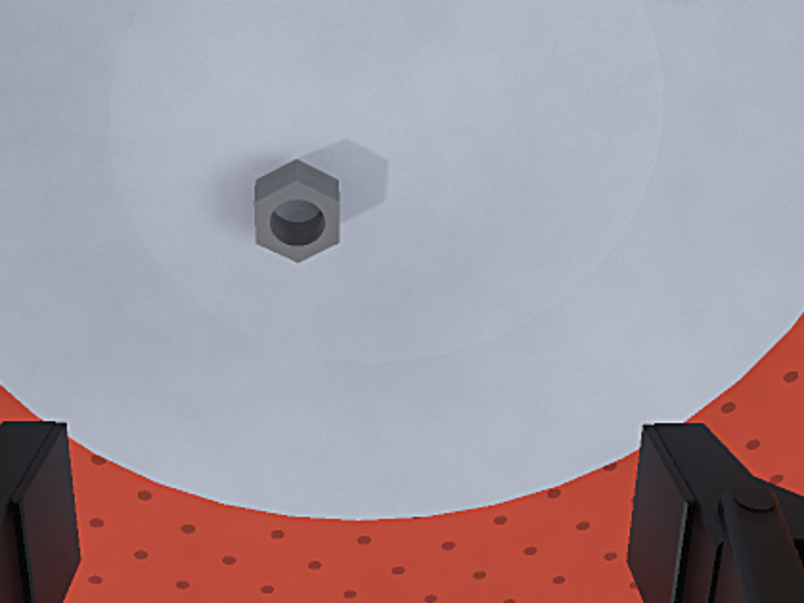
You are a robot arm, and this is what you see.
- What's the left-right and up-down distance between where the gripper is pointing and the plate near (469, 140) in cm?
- Needs 2.6 centimetres to the right and 3.1 centimetres up to point at the plate near (469, 140).
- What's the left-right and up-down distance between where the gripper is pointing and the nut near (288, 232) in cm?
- Needs 1.6 centimetres to the left and 1.0 centimetres up to point at the nut near (288, 232).
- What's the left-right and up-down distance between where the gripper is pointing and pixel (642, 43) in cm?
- Needs 6.2 centimetres to the right and 5.4 centimetres up to point at pixel (642, 43).
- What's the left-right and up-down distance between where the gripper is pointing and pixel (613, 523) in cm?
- Needs 8.1 centimetres to the right and 10.3 centimetres down to point at pixel (613, 523).
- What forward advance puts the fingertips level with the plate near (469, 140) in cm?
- It's 9.7 centimetres.
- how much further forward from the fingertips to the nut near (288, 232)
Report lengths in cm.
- Approx. 9.6 centimetres.
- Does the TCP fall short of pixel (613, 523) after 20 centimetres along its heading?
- no
